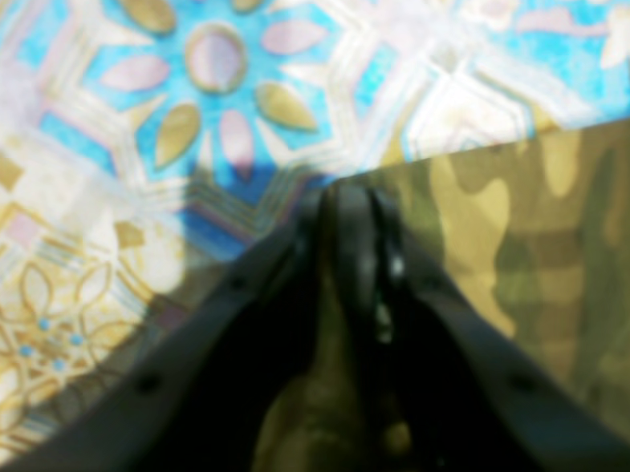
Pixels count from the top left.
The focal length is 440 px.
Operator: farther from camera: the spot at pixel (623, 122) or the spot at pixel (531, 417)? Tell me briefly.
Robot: The spot at pixel (623, 122) is further.
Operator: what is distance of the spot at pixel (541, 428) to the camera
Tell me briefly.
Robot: Somewhere near 5.5 centimeters.
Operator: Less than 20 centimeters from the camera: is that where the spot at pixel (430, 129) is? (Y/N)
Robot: Y
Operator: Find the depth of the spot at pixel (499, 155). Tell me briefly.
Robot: That's 12.0 centimeters.
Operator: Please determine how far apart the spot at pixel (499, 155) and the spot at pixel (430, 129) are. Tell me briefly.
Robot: They're about 2.1 centimeters apart.
